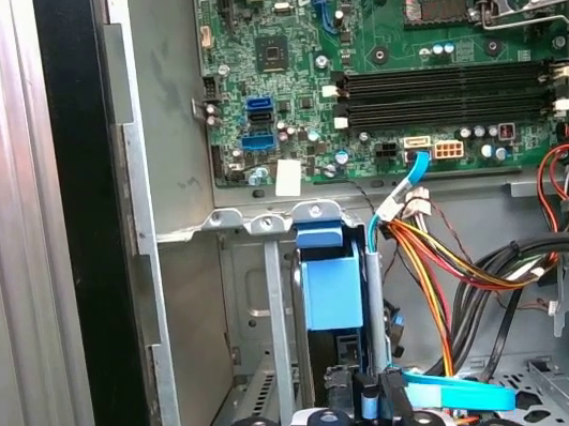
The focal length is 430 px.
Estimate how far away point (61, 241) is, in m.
0.321
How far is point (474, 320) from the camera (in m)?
0.258
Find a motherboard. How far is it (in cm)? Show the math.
Position in the image: (341, 74)
Edge pixels: (203, 80), (565, 62)
Size in pixels = sqrt((565 - 203)**2 + (80 - 62)**2) = 362 px
True size ~ 23.8 cm
Distance = focal length * true size / size in pixels = 430 * 23.8 / 362 = 28.3 cm
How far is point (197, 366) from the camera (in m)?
0.241
